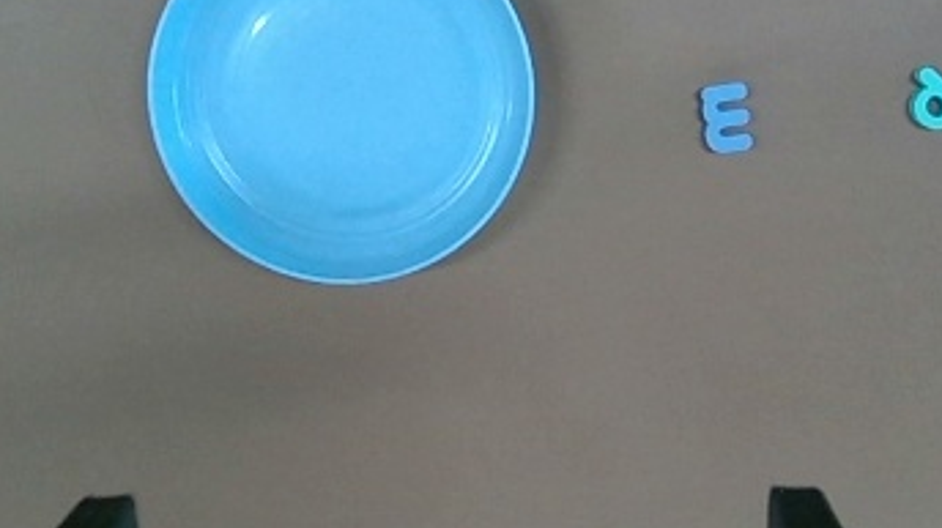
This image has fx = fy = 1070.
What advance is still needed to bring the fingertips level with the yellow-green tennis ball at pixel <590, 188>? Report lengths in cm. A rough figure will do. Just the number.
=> no yellow-green tennis ball in this image
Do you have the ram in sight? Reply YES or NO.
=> NO
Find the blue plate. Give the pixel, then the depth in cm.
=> <346, 88>, 56 cm
